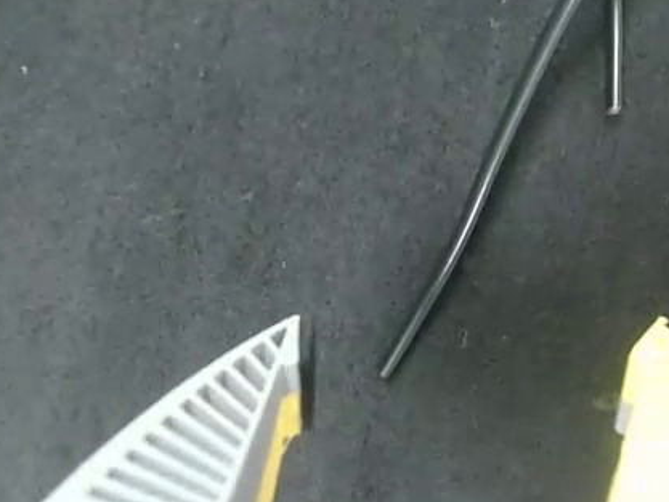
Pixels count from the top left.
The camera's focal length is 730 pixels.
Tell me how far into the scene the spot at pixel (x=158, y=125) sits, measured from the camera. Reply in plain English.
In camera coordinates, the spot at pixel (x=158, y=125) has a depth of 6.8 inches.
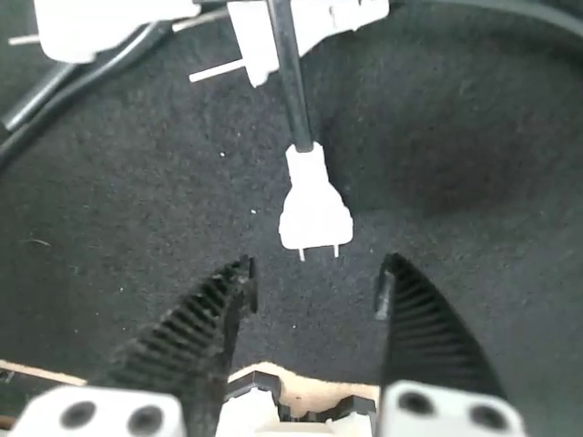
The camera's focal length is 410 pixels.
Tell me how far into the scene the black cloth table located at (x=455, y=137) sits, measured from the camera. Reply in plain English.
In camera coordinates, the black cloth table located at (x=455, y=137) has a depth of 5.0 inches.
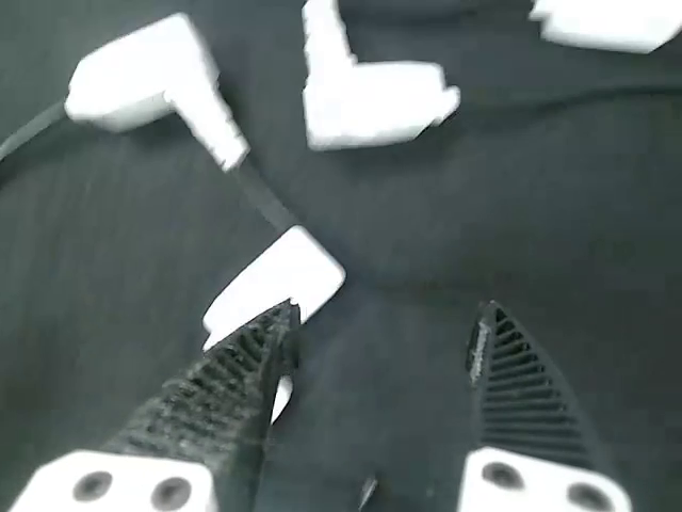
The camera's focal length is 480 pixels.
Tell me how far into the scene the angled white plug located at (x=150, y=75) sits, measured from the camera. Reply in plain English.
In camera coordinates, the angled white plug located at (x=150, y=75) has a depth of 7.5 inches.
